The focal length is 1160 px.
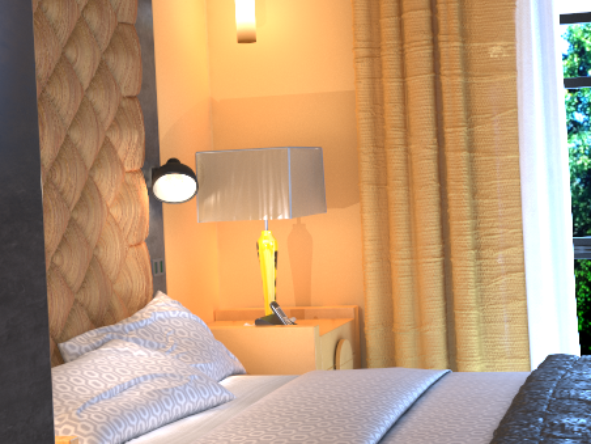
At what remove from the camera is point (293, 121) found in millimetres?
5495

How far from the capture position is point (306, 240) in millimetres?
5507

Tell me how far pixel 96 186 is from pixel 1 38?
2.70 metres

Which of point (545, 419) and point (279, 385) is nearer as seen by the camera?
point (545, 419)

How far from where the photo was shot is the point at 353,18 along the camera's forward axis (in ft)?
17.0

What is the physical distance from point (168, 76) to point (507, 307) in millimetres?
1818

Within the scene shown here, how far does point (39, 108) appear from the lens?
4010mm

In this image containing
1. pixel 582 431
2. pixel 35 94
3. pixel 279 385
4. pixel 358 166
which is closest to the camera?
pixel 35 94

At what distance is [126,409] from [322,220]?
2.11 meters

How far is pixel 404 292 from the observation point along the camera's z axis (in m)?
5.14

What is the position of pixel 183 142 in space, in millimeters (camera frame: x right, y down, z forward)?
(-505, -365, 5319)

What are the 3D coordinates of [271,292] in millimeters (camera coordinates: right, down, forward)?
(-102, 304, 5072)

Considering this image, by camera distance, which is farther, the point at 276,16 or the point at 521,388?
the point at 276,16

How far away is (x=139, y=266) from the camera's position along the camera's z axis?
4637 millimetres

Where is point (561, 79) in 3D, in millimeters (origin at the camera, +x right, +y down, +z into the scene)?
(1173, -628, 5022)

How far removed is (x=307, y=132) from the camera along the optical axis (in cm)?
548

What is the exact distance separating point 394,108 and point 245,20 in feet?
2.65

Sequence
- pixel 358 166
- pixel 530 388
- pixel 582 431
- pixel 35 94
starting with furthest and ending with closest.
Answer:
pixel 358 166, pixel 530 388, pixel 582 431, pixel 35 94

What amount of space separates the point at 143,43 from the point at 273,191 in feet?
2.68

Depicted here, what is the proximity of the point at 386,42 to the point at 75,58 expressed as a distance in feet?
4.89

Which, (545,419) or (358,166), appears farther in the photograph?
(358,166)

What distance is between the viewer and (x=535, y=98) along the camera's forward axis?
498 centimetres

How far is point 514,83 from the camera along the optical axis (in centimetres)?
501
